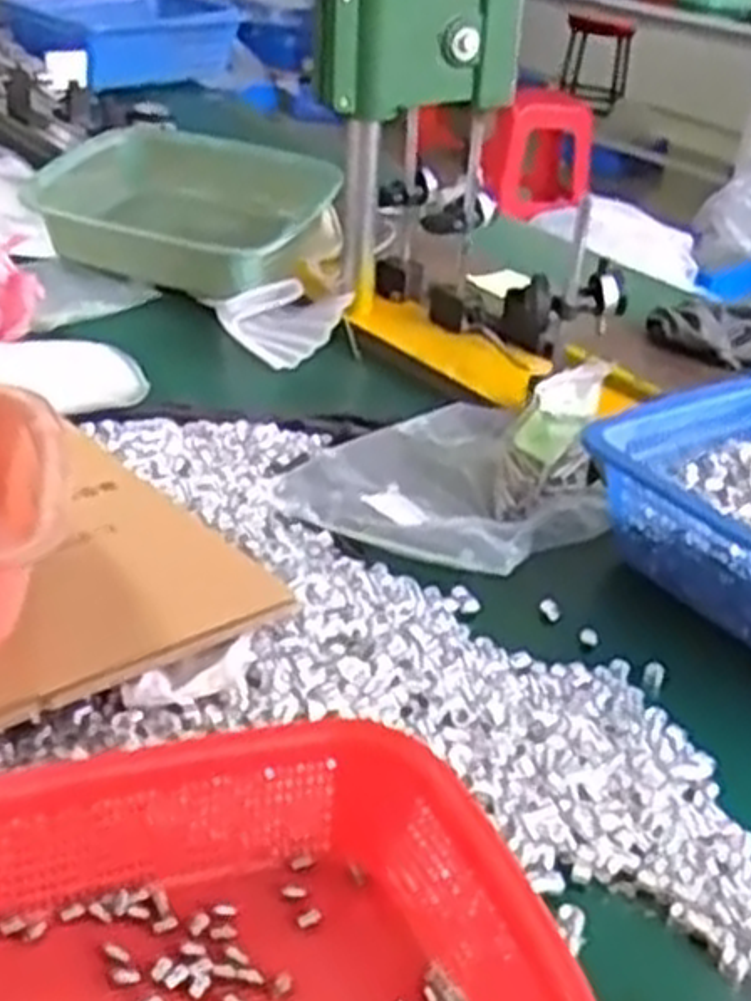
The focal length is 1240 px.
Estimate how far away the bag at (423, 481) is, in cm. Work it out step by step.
Edges: (274, 500), (598, 401)
Physical size ≈ 24.7 cm
Size in the image = √((598 - 274)² + (500 - 401)²) = 339 px
Depth = focal length × physical size / size in the image = 1240 × 24.7 / 339 = 90.3 cm
